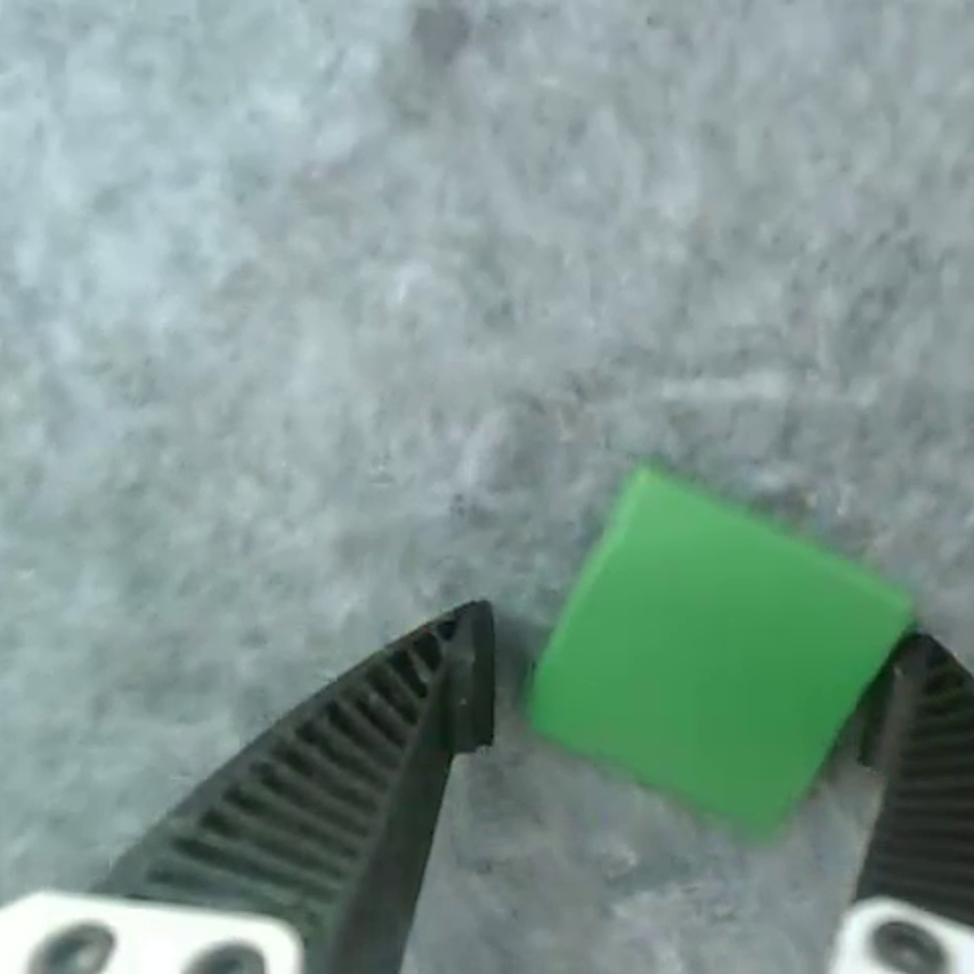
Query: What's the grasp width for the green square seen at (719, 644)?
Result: 43 millimetres
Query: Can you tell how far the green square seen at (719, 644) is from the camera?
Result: 132 millimetres
